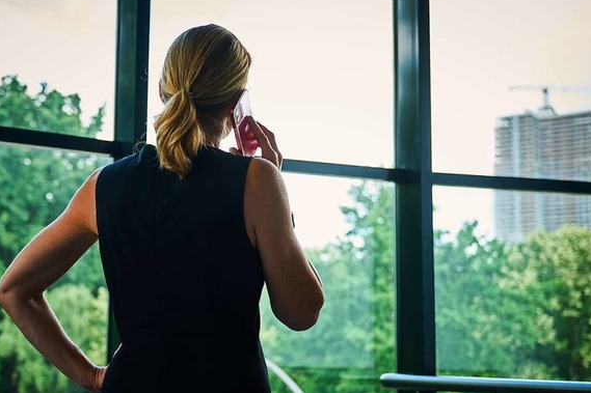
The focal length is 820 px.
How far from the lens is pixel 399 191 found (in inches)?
122

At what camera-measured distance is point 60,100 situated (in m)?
2.58

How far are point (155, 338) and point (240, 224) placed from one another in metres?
0.21

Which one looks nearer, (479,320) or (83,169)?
(83,169)

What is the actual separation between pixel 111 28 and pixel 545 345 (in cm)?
202

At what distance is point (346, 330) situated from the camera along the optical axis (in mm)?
2994

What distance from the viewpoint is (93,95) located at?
263cm

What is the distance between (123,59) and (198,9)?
14.9 inches

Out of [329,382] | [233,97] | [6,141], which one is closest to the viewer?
[233,97]

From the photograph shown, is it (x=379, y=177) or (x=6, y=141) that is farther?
(x=379, y=177)

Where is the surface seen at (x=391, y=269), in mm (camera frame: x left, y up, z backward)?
(-365, -278, -3114)

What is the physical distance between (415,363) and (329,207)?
66 cm

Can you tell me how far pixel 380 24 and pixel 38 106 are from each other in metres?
1.37

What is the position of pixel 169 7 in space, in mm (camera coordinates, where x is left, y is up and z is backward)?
(429, 645, -2791)

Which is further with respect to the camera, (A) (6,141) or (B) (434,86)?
(B) (434,86)

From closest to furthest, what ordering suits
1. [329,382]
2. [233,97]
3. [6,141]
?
[233,97] → [6,141] → [329,382]

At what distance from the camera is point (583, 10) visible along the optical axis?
346 cm

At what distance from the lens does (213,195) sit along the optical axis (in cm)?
123

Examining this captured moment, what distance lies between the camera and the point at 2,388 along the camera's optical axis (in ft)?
7.92

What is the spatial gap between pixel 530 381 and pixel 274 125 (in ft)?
4.60

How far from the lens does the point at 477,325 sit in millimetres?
3148

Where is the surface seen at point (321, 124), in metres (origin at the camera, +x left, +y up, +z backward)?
(-0.10, 0.27, -3.04)

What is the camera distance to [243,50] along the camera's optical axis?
1.33 m
